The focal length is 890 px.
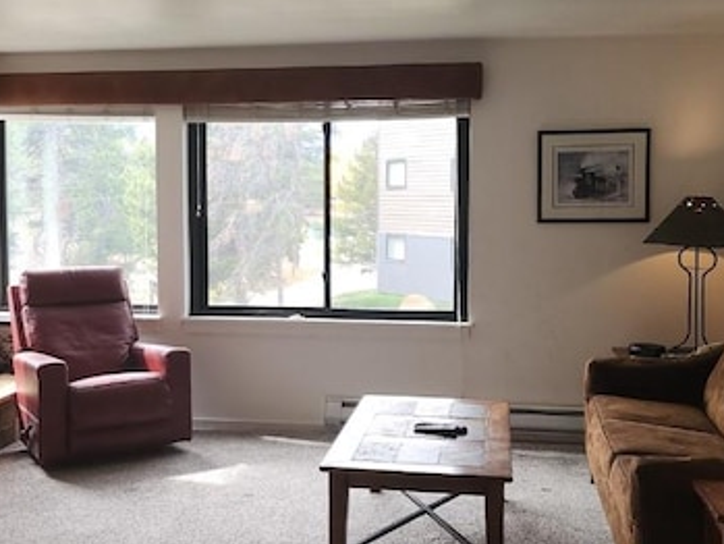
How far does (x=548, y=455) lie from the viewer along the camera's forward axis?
489cm

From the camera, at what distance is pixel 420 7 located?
421cm

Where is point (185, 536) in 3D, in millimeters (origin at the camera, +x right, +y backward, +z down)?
(-725, -3630, 1082)

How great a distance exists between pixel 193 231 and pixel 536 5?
2517mm

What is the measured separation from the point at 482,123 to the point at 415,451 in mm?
2447

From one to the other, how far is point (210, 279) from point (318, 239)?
74cm

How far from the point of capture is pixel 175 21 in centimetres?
449

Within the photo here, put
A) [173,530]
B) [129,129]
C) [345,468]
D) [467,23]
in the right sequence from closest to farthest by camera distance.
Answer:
[345,468]
[173,530]
[467,23]
[129,129]

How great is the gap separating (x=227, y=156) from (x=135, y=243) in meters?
0.82

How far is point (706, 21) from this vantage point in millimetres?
4678

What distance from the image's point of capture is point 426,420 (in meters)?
3.77

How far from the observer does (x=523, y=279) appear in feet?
17.2

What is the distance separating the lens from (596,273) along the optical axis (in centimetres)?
517

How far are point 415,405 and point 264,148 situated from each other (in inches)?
85.3

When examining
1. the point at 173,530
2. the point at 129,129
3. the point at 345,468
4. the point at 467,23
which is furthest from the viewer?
the point at 129,129

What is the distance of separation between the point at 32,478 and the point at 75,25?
2.33 m

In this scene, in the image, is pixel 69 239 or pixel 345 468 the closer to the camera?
pixel 345 468

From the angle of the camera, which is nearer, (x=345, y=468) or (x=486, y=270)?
(x=345, y=468)

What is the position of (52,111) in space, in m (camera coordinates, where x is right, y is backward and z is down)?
(-1.95, -5.46, -1.01)

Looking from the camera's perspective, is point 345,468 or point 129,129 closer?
point 345,468

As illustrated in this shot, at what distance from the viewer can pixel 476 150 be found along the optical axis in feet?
17.1

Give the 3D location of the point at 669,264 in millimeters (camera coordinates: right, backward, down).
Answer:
(1720, -5106, -44)

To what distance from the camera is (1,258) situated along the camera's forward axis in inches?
225
